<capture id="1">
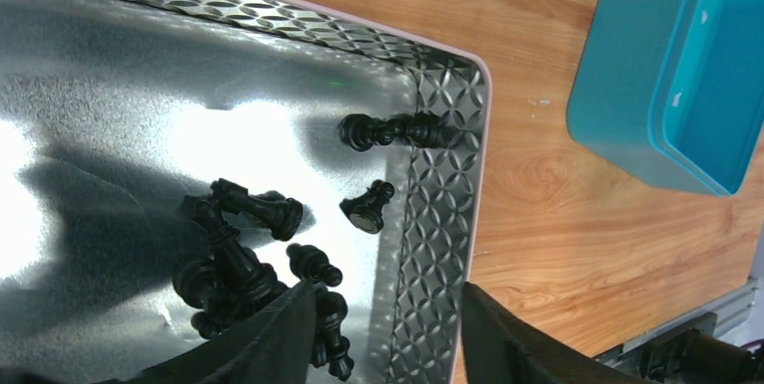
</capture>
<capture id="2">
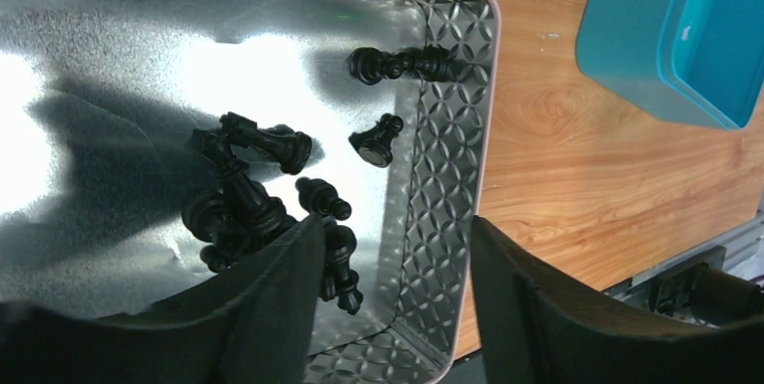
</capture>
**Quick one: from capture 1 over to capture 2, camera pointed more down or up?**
down

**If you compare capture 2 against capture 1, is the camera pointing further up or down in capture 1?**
up

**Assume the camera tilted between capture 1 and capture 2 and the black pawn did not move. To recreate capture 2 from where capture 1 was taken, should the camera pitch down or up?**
down

